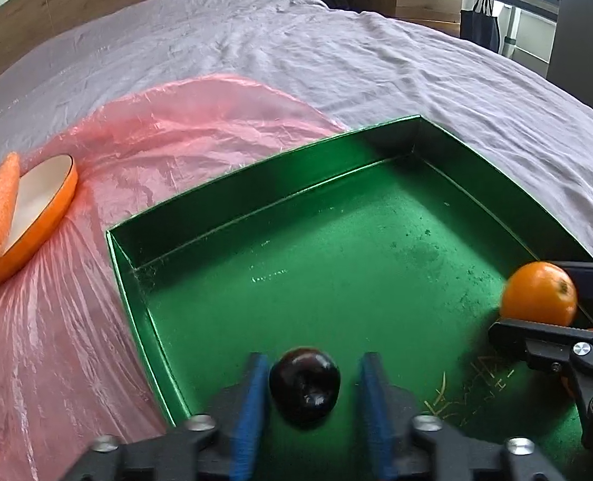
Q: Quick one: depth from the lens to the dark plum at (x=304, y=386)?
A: 10 centimeters.
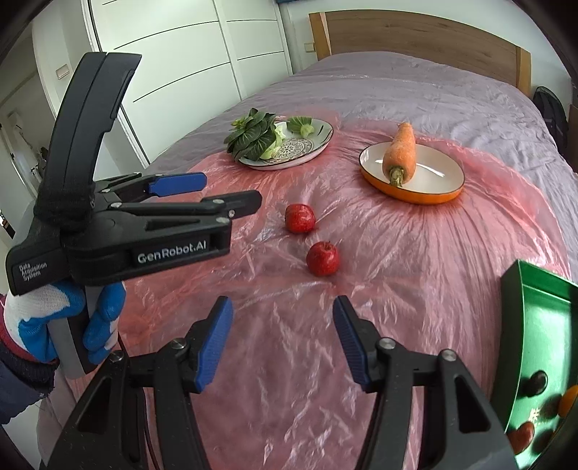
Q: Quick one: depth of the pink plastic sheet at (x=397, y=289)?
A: 18 centimeters.
